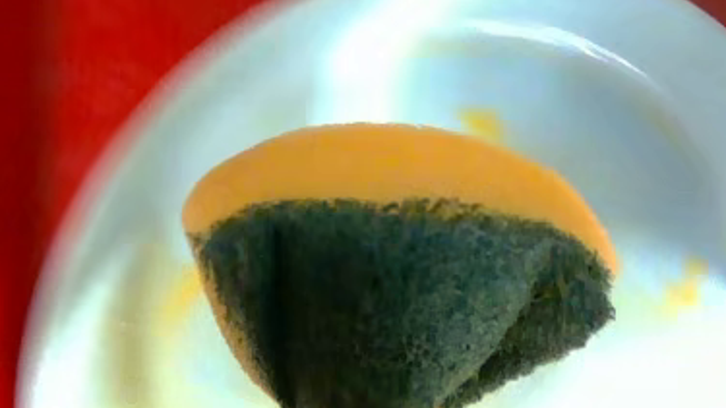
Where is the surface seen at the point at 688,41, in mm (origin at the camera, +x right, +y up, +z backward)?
(80, 40, -153)

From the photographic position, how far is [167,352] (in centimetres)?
13.4

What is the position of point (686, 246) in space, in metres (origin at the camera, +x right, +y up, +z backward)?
(0.084, -0.011, -0.161)

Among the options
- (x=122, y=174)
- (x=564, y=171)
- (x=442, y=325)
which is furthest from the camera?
(x=564, y=171)

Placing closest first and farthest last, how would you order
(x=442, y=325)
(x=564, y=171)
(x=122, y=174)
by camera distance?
(x=442, y=325)
(x=122, y=174)
(x=564, y=171)

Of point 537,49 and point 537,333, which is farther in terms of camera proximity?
point 537,49

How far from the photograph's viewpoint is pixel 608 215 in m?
0.157

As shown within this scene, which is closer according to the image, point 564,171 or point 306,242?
point 306,242

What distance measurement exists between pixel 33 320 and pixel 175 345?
2.9 cm

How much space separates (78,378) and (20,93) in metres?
0.059

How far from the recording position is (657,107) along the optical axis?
0.157m

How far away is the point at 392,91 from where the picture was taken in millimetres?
143

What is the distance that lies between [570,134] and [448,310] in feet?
0.320

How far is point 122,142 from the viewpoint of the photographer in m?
0.132

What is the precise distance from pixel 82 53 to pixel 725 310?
16.9cm

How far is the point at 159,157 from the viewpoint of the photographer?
0.133 m

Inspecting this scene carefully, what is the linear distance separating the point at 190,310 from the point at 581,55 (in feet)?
0.357

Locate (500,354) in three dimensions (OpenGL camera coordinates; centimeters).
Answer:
(1.7, -1.9, -7.8)

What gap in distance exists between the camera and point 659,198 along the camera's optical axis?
0.159 m

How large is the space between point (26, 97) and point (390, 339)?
0.098 m

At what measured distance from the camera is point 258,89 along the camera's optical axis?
136mm

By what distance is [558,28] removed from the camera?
14.9 centimetres

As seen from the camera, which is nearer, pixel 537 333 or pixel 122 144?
pixel 537 333
